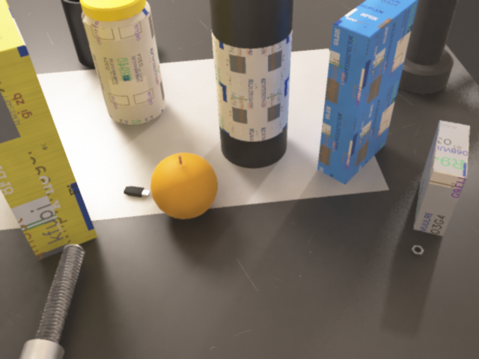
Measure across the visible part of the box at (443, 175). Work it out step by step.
True span ~ 10.7 cm
Edge pixels: (426, 232), (460, 124)
Span in pixels = sqrt((460 - 426)**2 + (232 - 124)**2) = 113 px
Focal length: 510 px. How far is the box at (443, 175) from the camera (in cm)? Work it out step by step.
Depth = focal length * true span / span in pixels = 510 * 10.7 / 113 = 48.3 cm
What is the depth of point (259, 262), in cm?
47.7
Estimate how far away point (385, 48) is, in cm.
45.2
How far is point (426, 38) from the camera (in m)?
0.61
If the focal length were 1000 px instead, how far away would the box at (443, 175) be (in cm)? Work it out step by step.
Depth = focal length * true span / span in pixels = 1000 * 10.7 / 113 = 94.7 cm
